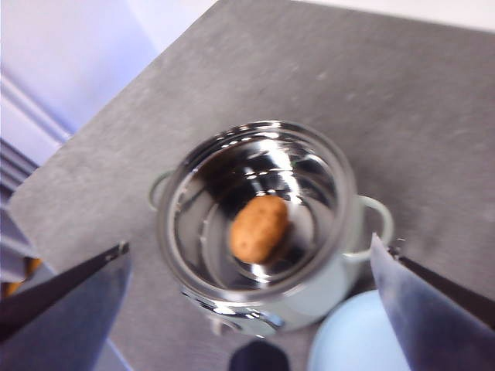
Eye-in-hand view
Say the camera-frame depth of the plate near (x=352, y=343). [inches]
~16.2 in
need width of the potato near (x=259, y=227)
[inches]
~2.6 in
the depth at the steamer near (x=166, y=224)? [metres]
~0.420 m
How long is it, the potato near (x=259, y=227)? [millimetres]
~92 mm
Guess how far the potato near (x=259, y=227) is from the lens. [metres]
~0.418 m
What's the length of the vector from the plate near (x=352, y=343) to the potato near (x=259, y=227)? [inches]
~6.8 in
